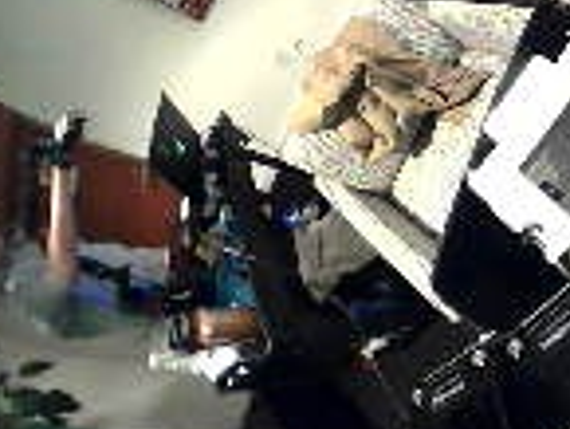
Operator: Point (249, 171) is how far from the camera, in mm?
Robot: Close to 1174 mm.
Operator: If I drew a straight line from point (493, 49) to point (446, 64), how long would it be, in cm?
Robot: About 16.8 cm, straight-line.
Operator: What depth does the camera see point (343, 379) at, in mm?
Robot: The camera is 1575 mm from point (343, 379).
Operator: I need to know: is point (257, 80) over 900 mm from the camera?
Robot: Yes
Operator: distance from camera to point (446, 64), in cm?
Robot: The camera is 76.9 cm from point (446, 64).
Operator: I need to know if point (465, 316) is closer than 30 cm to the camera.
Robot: Yes
